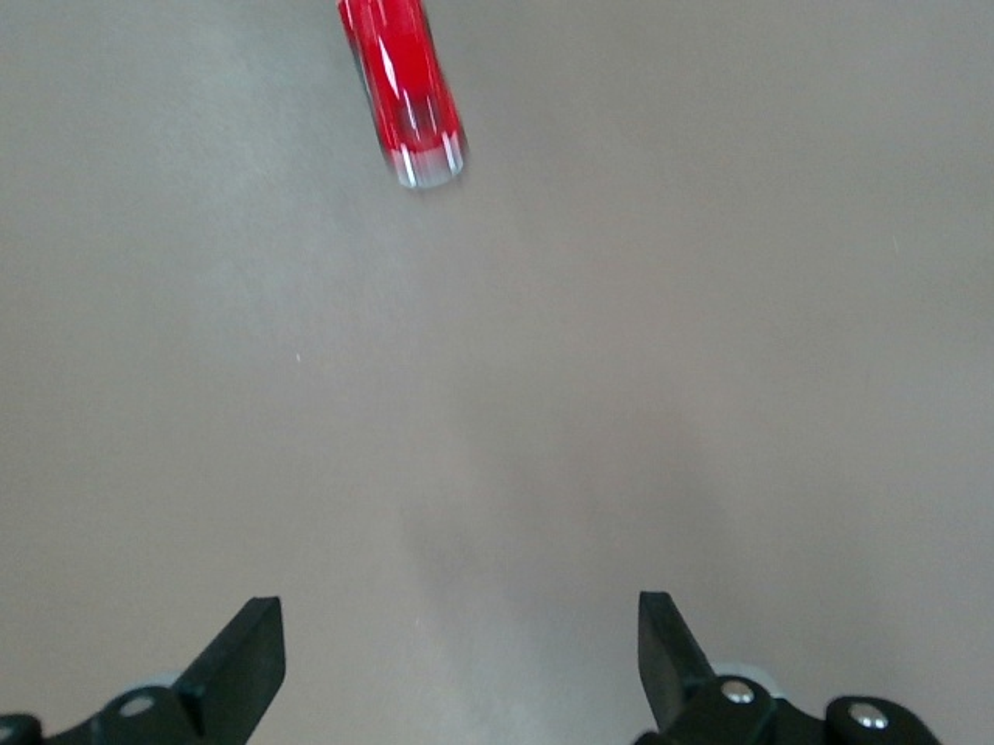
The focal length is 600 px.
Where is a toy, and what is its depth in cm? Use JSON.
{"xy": [403, 90], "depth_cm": 32.8}
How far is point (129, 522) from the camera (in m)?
0.349
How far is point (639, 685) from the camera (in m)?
0.382
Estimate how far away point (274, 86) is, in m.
0.348
